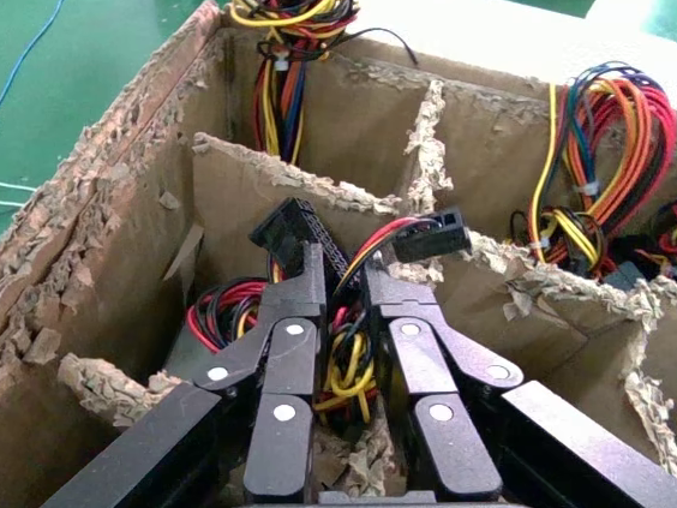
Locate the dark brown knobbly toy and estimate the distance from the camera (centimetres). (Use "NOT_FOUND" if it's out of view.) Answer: NOT_FOUND
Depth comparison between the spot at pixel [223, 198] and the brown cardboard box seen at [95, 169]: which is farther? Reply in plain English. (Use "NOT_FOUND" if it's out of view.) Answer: That's the spot at pixel [223, 198].
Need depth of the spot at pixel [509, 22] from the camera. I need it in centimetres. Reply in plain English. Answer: Estimated at 85.8 centimeters.
